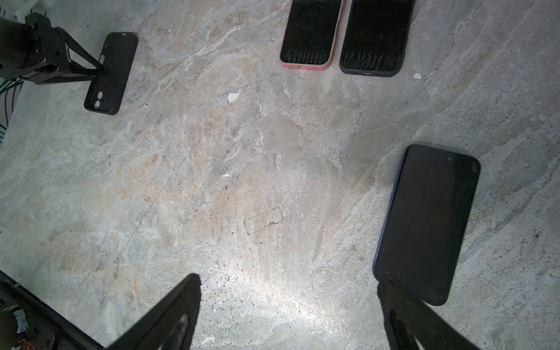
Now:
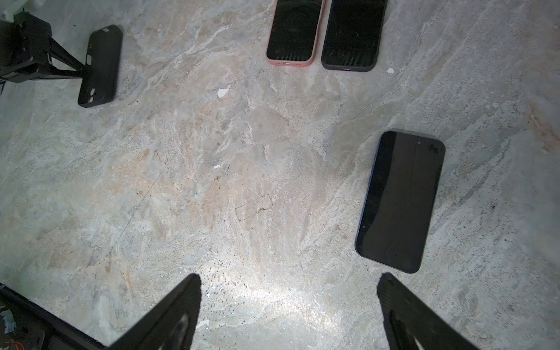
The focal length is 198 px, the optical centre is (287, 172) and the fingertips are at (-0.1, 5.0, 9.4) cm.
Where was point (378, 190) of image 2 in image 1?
[400, 210]
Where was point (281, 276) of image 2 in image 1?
[291, 296]
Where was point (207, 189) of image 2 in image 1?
[215, 199]
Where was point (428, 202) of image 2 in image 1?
[459, 226]
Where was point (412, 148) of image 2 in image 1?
[441, 164]
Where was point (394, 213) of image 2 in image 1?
[418, 236]
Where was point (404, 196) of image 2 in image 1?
[430, 218]
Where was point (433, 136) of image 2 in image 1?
[466, 151]
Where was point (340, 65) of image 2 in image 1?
[360, 70]
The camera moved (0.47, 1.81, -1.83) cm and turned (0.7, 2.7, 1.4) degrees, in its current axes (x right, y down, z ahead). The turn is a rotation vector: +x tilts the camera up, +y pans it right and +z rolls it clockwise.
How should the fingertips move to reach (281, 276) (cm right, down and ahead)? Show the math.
Match in image 1: (291, 296)
Lens distortion: small
Corrected for the turn = (291, 296) rotated by (-0.7, -2.7, -1.4) degrees = (285, 299)
Disparity in y = 299 - 276 = 23 px
Pixels from centre = 299 - 172 = 127 px
Depth = (focal length × move down - pixels from centre × move ahead) / disparity = (198 × 1.81 - 127 × (-1.83)) / 23 = (358.38 - (-232.41)) / 23 = 590.79 / 23 = 25.7 cm
Right of the camera ≈ -0.8 cm
Down from the camera ≈ 12.7 cm
Offset = (right, down, depth) - fingertips = (-0.8, 12.7, 25.7) - (-0.1, 5.0, 9.4) = (-0.7, 7.7, 16.3) cm
Between the fingers? no
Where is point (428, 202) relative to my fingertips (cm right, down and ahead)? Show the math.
Match in image 1: (459, 226)
Lens distortion: small
Corrected for the turn = (459, 226) rotated by (-0.7, -2.7, -1.4) degrees = (445, 223)
Disparity in y = 223 - 202 = 21 px
Pixels from centre = 223 - 172 = 51 px
Depth = (focal length × move down - pixels from centre × move ahead) / disparity = (198 × 1.81 - 51 × (-1.83)) / 21 = (358.38 - (-93.33)) / 21 = 451.71 / 21 = 21.5 cm
Right of the camera ≈ 15.3 cm
Down from the camera ≈ 3.0 cm
Offset = (right, down, depth) - fingertips = (15.3, 3.0, 21.5) - (-0.1, 5.0, 9.4) = (15.4, -2.0, 12.1) cm
Between the fingers? no
